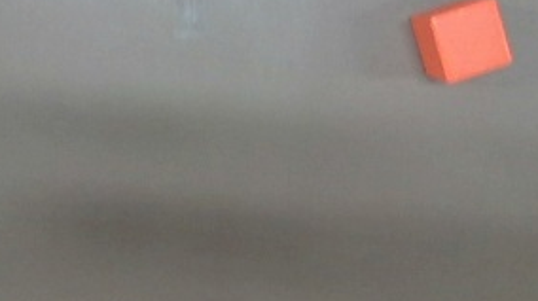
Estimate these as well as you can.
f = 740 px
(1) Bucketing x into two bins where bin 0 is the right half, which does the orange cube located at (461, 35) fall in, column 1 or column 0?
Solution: Column 0.
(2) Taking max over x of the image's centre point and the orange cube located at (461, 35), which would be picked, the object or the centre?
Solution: The object.
